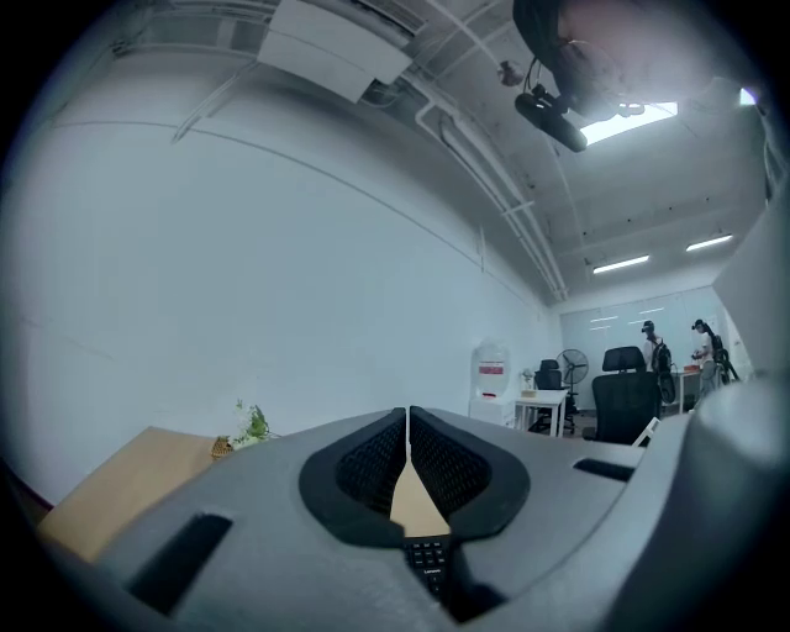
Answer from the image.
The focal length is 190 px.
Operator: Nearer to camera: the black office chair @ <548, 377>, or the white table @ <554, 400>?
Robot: The nearer one is the white table.
